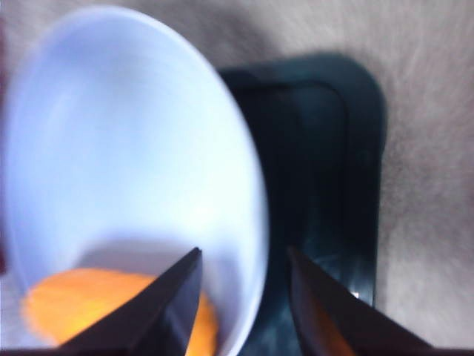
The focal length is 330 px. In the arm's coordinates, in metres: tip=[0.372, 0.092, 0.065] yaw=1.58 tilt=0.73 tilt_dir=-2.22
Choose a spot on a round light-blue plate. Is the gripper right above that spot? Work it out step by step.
Round light-blue plate: at (112, 133)
Going straight down, the gripper lands at: (269, 250)
Offset right in the image ≈ -0.115 m
Offset up in the image ≈ 0.060 m
Image right, in the arm's axes = (cos(yaw), sin(yaw)) = (cos(1.58), sin(1.58)) = (-0.009, 1.000)
Image up, in the arm's axes = (-sin(yaw), cos(yaw)) = (-1.000, -0.009)
Move = offset right * image right + offset up * image up = -0.115 * (-0.009, 1.000) + 0.060 * (-1.000, -0.009) = (-0.059, -0.116) m
Target = tip + move = (0.372, 0.092) + (-0.059, -0.116) = (0.313, -0.024) m
Length of the move = sqrt((-0.059)^2 + (-0.116)^2) = 0.130 m
Lined up (within 0.02 m)? 0.130 >= 0.02, so no
